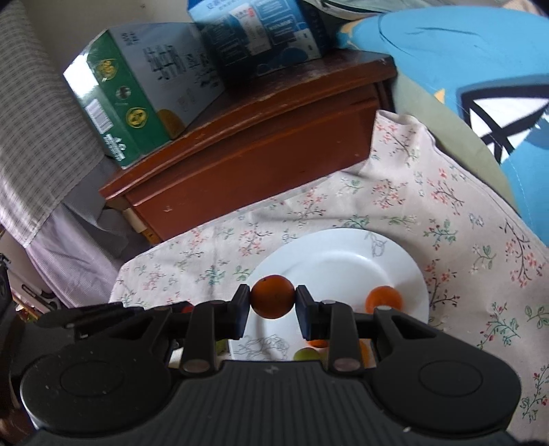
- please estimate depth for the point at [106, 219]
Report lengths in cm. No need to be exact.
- Maybe 55 centimetres.
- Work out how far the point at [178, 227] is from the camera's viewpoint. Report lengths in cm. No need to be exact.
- About 44 centimetres from the camera.
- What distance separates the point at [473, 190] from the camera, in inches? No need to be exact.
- It's 7 inches away.
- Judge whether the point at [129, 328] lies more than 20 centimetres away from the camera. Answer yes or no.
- no
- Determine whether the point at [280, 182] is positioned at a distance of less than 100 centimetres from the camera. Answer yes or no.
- yes
